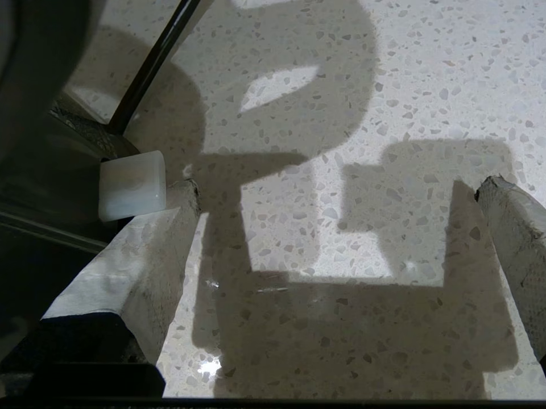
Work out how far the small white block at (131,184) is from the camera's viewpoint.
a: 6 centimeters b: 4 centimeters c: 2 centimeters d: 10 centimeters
d
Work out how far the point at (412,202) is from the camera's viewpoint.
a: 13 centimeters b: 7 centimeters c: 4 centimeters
a
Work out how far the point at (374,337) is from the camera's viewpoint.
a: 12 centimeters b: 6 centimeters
a
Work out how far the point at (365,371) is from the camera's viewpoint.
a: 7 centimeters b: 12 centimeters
b
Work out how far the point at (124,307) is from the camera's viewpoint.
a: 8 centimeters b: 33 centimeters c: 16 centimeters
a
